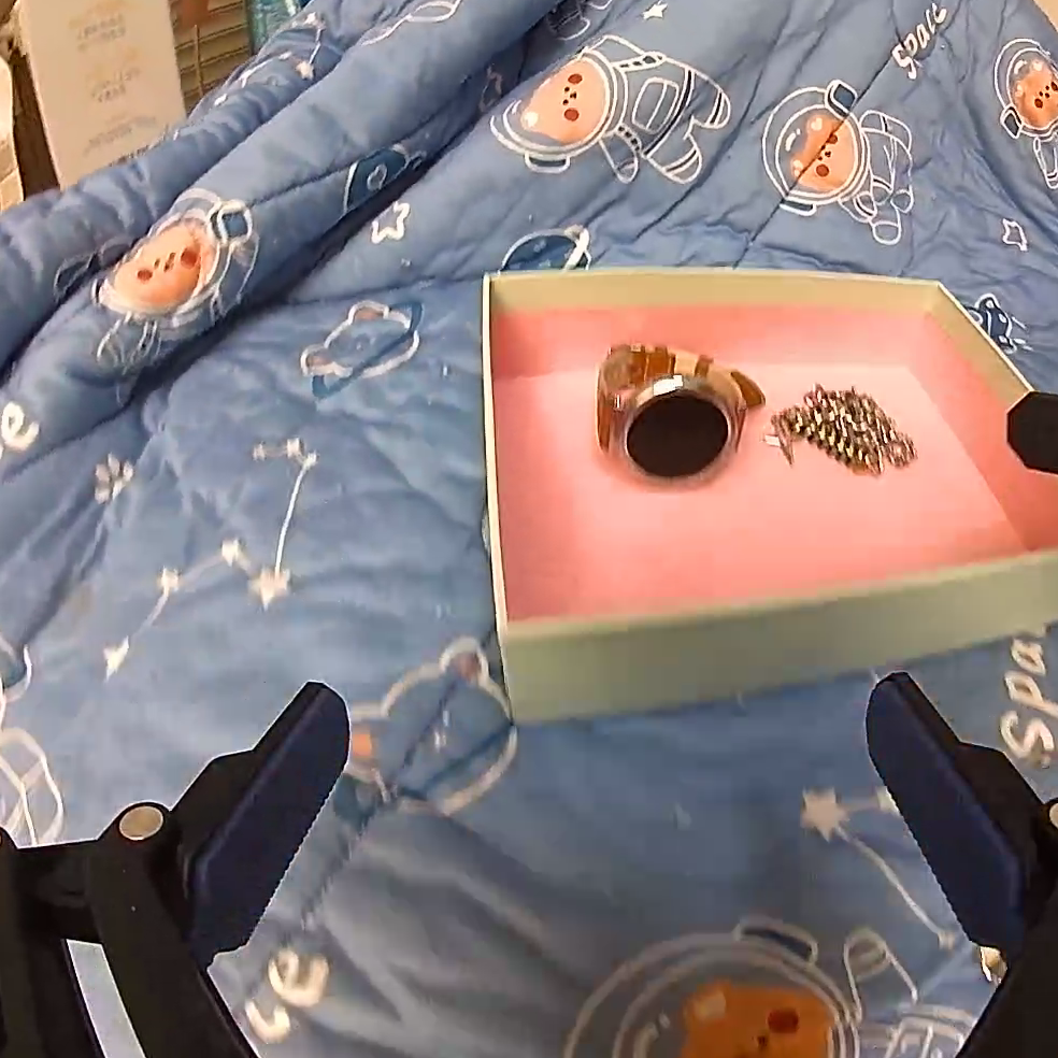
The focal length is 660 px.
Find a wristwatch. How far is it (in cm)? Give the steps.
Position in the image: (673, 409)
Opposite edges: (597, 398), (740, 435)
Size in pixels = √((740 - 597)² + (435 - 398)²) = 148 px
Physical size ≈ 4.9 cm
Depth = focal length × physical size / size in pixels = 660 × 4.9 / 148 = 21.9 cm
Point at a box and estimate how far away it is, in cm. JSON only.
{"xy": [769, 574], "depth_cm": 20.7}
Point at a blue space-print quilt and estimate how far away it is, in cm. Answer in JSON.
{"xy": [141, 462], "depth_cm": 20.1}
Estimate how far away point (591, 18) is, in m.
0.319
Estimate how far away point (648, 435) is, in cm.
21.5
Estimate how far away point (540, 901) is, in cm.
13.2
